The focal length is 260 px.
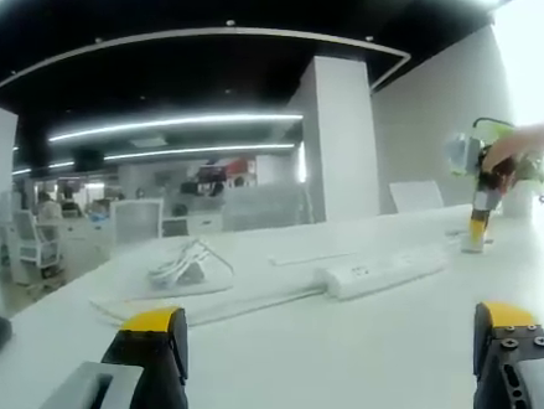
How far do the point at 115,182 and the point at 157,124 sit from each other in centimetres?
141.1

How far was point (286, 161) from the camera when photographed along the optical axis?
4935 millimetres

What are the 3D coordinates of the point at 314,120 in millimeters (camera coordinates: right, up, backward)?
(490, 1008, -3028)

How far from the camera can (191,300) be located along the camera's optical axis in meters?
0.35

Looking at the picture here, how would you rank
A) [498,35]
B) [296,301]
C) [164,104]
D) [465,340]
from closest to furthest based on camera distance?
1. [465,340]
2. [296,301]
3. [498,35]
4. [164,104]

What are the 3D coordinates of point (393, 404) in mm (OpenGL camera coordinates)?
(70, -134, -121)

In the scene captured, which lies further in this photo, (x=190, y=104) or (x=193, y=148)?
(x=193, y=148)

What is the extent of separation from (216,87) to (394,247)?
3738mm

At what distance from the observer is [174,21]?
6.779ft

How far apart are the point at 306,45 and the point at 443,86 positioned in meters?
1.68

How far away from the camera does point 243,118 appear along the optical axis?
451.4 centimetres

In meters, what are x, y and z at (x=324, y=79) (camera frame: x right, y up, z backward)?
(0.579, 1.487, -2.843)

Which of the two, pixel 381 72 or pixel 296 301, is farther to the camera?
pixel 381 72

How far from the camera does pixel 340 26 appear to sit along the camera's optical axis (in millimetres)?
2261

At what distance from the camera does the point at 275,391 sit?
160mm

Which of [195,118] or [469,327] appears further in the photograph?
[195,118]

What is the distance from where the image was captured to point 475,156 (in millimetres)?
353

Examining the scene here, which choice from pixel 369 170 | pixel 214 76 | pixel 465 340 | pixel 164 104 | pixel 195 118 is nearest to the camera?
pixel 465 340

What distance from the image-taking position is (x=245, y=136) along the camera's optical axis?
189.39 inches

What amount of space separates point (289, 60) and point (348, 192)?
1.84 meters

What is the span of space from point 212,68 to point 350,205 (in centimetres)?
249.2

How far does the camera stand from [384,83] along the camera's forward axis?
351.2 centimetres

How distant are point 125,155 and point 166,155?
89.6cm
